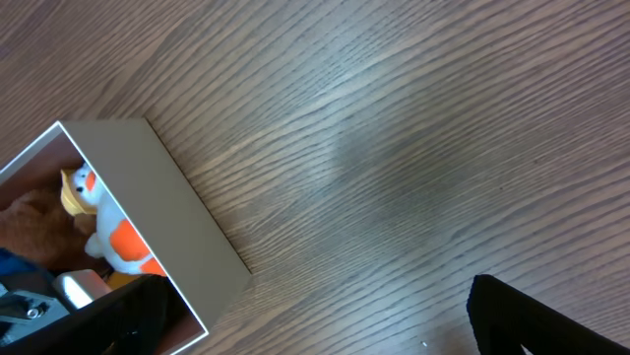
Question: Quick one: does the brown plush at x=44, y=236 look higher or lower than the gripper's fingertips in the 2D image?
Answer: In the 2D image, the brown plush at x=44, y=236 appears higher than the gripper's fingertips.

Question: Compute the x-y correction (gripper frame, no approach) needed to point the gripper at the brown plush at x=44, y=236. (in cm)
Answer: The gripper should go 24.5 cm left and 9.8 cm down.

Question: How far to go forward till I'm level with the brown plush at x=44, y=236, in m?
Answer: Roughly 0.166 m.

